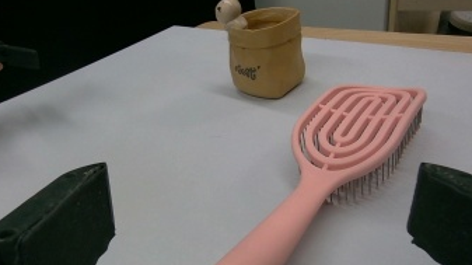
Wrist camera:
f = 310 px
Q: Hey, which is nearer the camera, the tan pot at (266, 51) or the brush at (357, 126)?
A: the brush
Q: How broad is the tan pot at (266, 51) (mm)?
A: 75 mm
